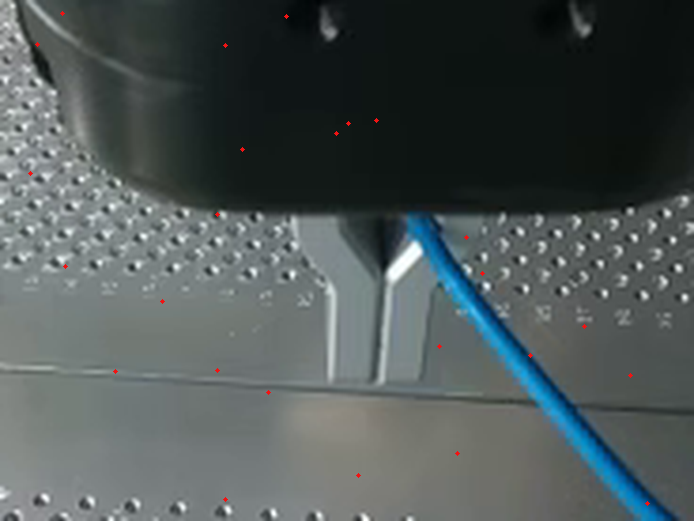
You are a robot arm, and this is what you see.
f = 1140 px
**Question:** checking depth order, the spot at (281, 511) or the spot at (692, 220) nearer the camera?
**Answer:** the spot at (281, 511)

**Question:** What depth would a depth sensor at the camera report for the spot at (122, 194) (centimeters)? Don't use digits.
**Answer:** sixty-two centimetres

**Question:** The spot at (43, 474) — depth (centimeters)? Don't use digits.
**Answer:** fifty centimetres

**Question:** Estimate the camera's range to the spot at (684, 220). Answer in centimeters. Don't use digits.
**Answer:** sixty-three centimetres

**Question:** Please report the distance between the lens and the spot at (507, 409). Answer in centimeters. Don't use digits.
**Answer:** fifty-four centimetres

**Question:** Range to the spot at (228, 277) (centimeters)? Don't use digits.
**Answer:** fifty-eight centimetres

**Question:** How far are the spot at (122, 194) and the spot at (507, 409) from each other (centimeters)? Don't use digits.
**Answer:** twenty-four centimetres

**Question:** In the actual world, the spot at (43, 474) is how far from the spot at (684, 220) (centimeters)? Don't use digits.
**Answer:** thirty-six centimetres

